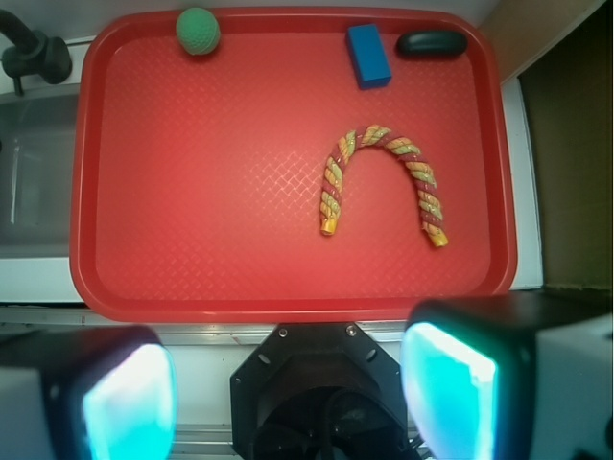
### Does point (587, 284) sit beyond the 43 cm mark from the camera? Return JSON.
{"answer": false}

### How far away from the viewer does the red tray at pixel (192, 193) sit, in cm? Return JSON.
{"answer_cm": 29.9}

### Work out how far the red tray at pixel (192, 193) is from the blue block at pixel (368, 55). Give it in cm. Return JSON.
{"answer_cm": 21.7}

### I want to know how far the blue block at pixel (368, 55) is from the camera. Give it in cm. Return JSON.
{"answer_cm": 30.1}

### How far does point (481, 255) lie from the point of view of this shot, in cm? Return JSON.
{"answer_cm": 30.0}

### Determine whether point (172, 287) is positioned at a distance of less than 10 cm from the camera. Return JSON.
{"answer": false}

